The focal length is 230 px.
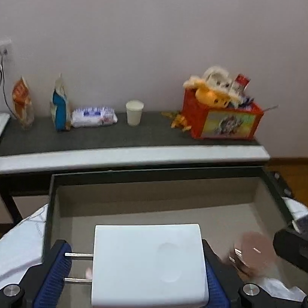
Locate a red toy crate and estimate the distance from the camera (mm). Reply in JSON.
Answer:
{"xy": [222, 117], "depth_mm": 956}

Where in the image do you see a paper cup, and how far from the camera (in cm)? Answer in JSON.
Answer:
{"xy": [135, 112], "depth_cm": 98.6}

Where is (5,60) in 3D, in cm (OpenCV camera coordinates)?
(-62.4, -43.2, 80.7)

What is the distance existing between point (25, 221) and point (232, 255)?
0.254 meters

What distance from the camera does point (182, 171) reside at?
282mm

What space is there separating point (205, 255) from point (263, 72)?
1.284 metres

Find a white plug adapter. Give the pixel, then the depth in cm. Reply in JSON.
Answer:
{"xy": [148, 268], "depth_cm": 9.0}

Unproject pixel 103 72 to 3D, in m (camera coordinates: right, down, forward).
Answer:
(-0.215, -0.364, 0.977)

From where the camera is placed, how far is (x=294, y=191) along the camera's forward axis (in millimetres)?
1437

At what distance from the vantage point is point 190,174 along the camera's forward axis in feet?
0.940

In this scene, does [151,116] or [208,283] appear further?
[151,116]

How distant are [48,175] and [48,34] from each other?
0.584m

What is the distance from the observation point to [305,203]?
137.1 cm

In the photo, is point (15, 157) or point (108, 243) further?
point (15, 157)

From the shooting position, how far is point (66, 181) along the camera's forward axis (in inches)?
9.88

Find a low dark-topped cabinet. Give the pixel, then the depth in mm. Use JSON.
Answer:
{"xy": [127, 139], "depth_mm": 939}

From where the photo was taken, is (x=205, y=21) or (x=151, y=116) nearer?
(x=205, y=21)

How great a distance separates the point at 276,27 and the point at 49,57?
1107mm

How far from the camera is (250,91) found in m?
1.193

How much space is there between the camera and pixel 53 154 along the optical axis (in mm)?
816

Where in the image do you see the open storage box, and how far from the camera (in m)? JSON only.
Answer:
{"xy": [55, 200], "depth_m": 0.240}

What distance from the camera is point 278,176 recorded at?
4.985ft
